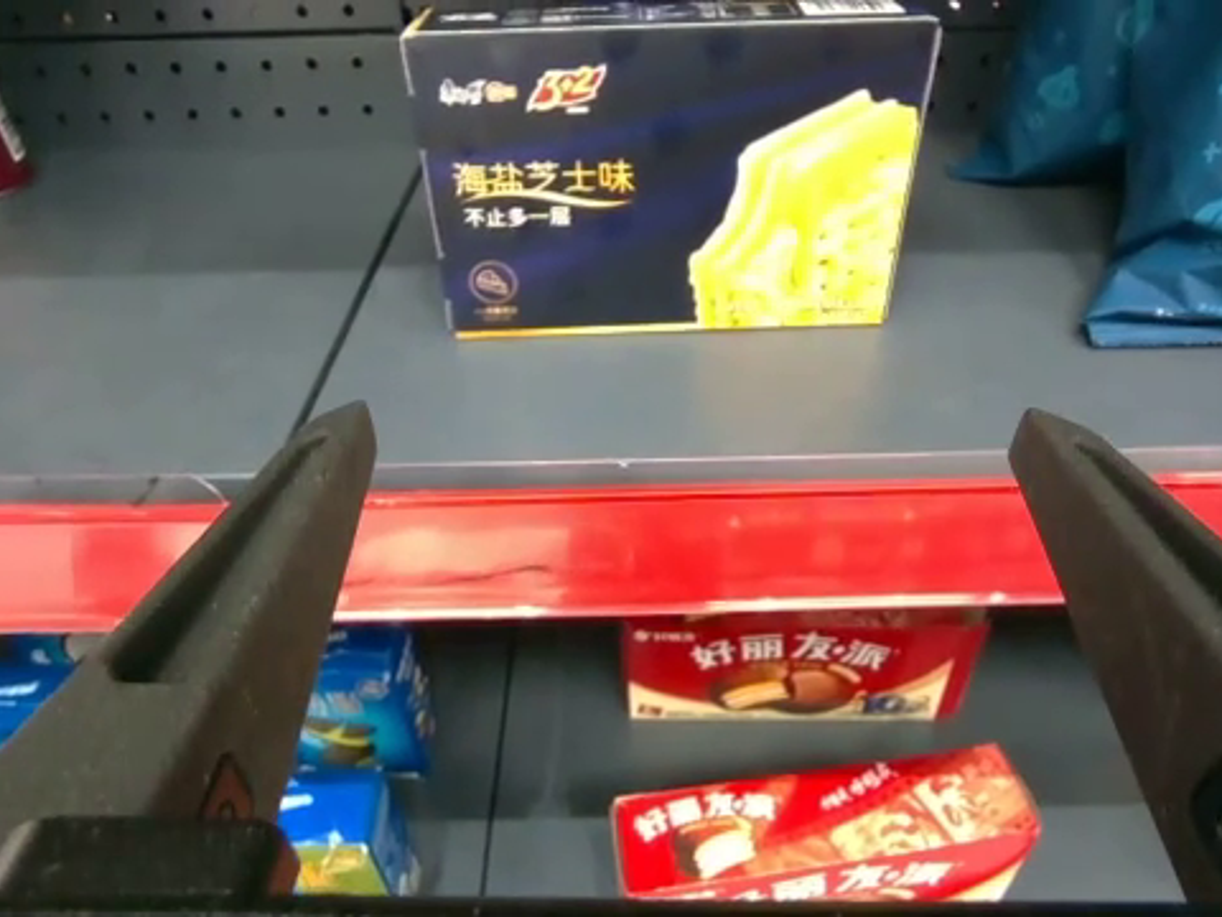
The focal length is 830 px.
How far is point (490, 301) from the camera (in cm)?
32.6
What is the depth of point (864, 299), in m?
0.33
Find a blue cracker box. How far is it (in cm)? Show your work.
Location: (670, 171)
Endpoints: (421, 170), (915, 170)
Apparent span = 915 - 421 = 494 px
Real span ≈ 17.9 cm
Depth = focal length × real span / apparent span = 830 × 17.9 / 494 = 30.1 cm
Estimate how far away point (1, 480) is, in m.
0.27
